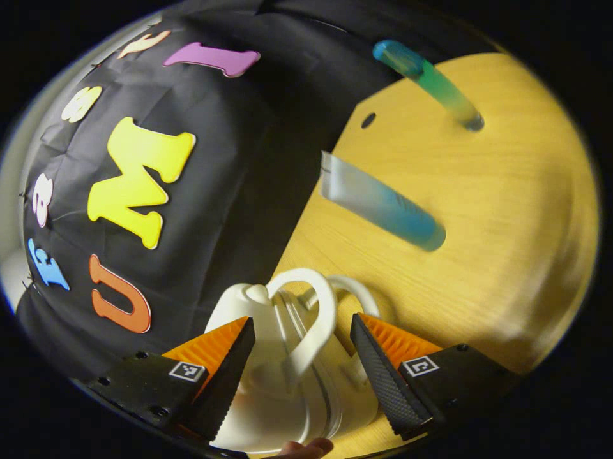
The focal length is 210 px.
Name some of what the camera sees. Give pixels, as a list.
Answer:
- worktop (503, 255)
- white suitcase (280, 357)

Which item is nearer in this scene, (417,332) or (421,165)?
(417,332)

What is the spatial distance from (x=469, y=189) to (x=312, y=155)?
394 millimetres

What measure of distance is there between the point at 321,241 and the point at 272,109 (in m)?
0.39

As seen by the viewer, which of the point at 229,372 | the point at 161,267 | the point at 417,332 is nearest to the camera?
the point at 229,372

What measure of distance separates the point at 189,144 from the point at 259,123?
18.4 cm

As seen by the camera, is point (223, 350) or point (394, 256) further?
point (394, 256)

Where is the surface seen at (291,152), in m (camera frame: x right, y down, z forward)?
(-0.036, -0.215, 0.460)

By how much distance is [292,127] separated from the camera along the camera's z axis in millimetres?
444

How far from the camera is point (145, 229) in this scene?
1.372ft

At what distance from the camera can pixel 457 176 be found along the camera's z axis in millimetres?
166

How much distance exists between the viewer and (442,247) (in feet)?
0.53

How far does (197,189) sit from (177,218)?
0.10 metres

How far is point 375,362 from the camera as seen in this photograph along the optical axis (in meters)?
0.08

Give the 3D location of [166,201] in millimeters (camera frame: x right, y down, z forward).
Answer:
(-350, -81, 417)

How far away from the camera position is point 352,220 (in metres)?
0.33

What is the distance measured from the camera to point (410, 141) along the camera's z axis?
0.26 meters

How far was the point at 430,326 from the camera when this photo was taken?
13.2cm
